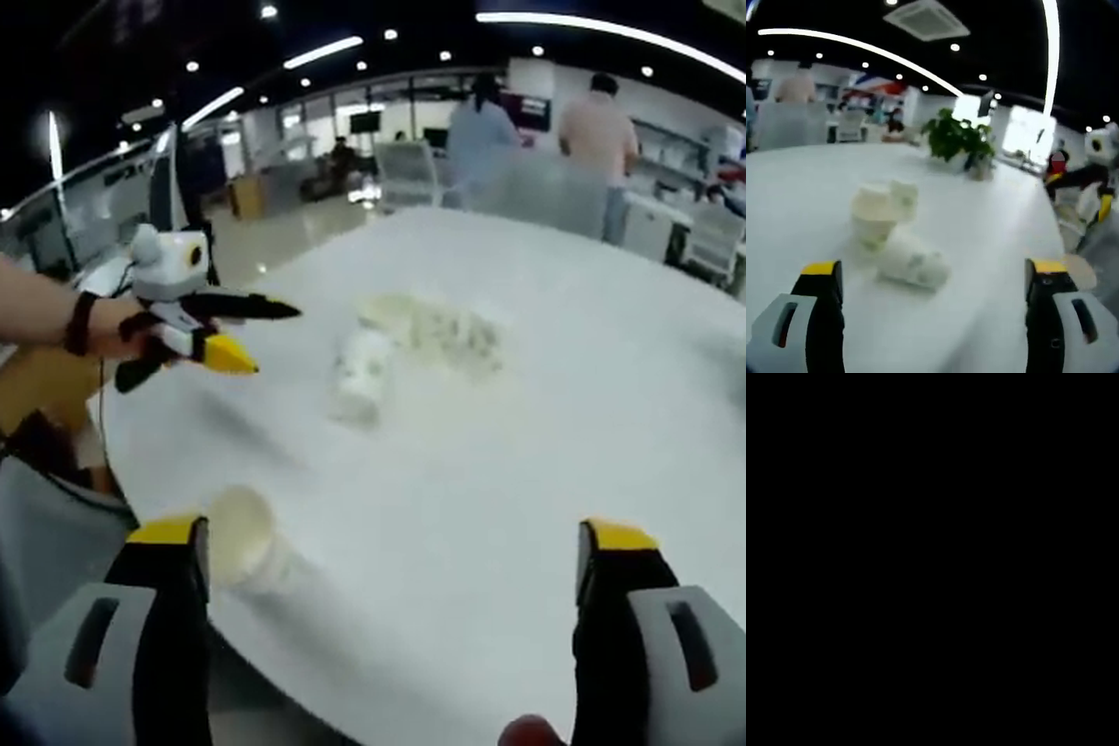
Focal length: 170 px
(1) Which is the more distant of the upright cup at 872,213 and the spot at pixel 1055,255?
Solution: The spot at pixel 1055,255 is further.
(2) how much further is the spot at pixel 877,110 than the spot at pixel 914,260 from the cam
Solution: About 329.0 cm further away.
(3) Given 100 cm, is the potted plant at 958,139 nearer the camera than that?
Solution: yes
(4) Report the depth value at the spot at pixel 837,142.
Solution: Approximately 235.3 cm.
(5) Which is further into the scene, the spot at pixel 913,324 or the spot at pixel 940,223?
Solution: The spot at pixel 940,223, it's more distant.
(6) Report the point-to-point distance between the upright cup at 872,213 and the potted plant at 958,139.
Solution: Around 62.0 cm.
